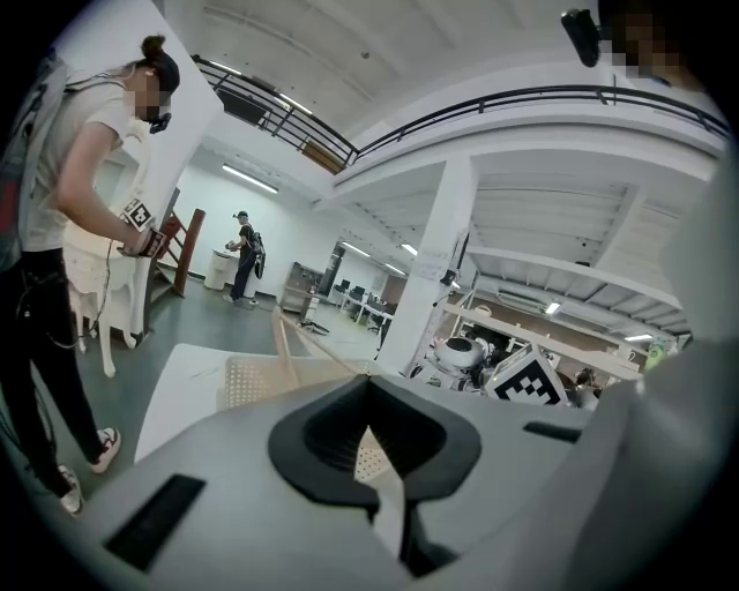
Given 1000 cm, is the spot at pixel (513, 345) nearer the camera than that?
yep
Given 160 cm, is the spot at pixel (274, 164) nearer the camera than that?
nope
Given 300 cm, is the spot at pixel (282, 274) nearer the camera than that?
nope
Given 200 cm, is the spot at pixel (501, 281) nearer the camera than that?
yep
